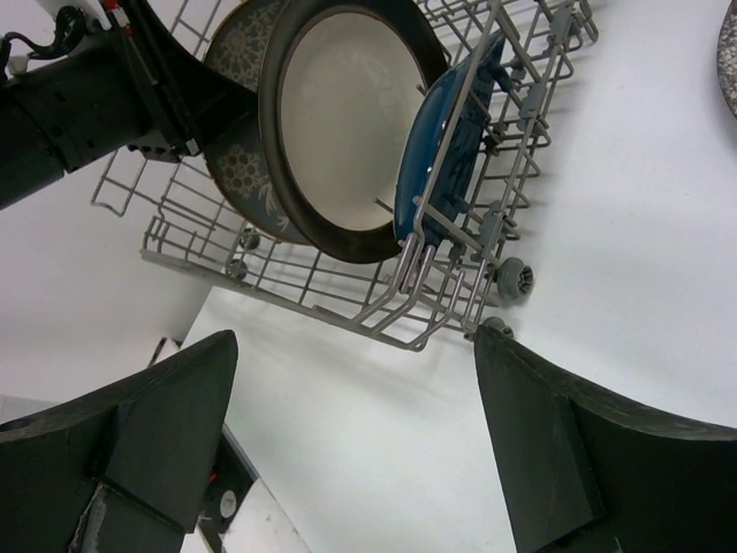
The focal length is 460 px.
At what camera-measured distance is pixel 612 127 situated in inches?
15.04

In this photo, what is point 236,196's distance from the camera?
1.196 ft

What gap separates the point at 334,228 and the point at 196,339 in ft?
1.66

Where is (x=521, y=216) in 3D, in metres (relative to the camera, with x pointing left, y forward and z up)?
(-0.136, 0.411, 0.058)

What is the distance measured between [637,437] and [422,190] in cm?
25.7

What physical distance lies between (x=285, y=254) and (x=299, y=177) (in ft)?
1.04

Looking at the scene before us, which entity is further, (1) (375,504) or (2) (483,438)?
(1) (375,504)

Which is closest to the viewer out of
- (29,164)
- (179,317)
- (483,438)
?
(29,164)

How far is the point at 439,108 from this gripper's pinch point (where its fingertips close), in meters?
0.21

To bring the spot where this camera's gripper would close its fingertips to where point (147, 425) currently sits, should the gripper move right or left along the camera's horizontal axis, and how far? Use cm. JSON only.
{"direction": "left", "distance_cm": 4.0}

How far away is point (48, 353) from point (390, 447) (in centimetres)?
59.8

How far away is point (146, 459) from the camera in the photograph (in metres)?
0.09

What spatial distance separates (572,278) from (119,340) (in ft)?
2.36

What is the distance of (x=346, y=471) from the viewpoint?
1.452 ft

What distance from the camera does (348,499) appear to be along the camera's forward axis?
42.8 centimetres

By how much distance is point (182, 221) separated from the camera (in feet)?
2.26

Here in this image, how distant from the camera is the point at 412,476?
39.1 cm

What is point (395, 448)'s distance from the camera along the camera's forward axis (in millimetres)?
414

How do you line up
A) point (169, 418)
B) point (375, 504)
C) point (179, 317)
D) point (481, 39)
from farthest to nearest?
point (179, 317), point (375, 504), point (481, 39), point (169, 418)

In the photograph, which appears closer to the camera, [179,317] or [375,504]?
[375,504]

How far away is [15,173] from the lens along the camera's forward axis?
0.788ft

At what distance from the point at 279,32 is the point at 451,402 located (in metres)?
0.31

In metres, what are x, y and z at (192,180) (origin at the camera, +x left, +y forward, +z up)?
(0.260, 0.662, 0.145)

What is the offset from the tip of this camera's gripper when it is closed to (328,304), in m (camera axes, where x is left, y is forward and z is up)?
(0.045, 0.395, -0.010)

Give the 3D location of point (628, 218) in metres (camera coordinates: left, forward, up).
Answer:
(-0.197, 0.345, 0.047)

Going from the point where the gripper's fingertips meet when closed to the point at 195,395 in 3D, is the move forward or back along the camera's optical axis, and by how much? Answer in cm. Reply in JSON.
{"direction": "back", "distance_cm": 3.5}

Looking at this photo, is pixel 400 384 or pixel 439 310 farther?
pixel 400 384
